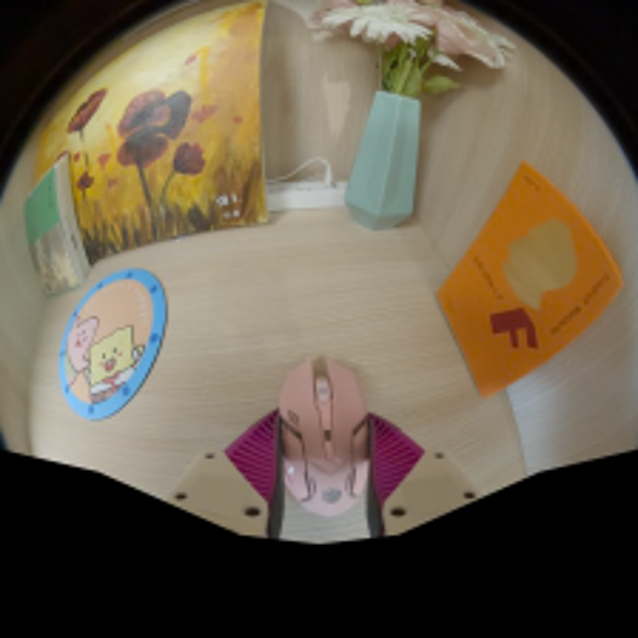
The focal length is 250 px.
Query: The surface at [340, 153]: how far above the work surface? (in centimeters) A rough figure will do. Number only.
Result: 7
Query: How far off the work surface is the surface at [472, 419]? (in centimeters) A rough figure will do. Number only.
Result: 0
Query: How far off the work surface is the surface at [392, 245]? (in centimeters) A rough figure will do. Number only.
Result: 0
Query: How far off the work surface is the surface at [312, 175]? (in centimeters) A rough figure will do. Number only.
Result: 3
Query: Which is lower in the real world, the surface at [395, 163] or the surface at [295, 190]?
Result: surface at [295, 190]
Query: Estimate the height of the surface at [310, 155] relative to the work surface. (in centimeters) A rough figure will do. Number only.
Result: 7
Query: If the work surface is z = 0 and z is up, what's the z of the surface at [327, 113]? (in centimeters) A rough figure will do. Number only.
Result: 14
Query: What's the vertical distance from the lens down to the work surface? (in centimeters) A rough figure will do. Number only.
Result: 21
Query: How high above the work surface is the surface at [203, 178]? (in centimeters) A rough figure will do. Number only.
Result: 9
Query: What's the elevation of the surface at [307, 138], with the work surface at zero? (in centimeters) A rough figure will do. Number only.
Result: 10
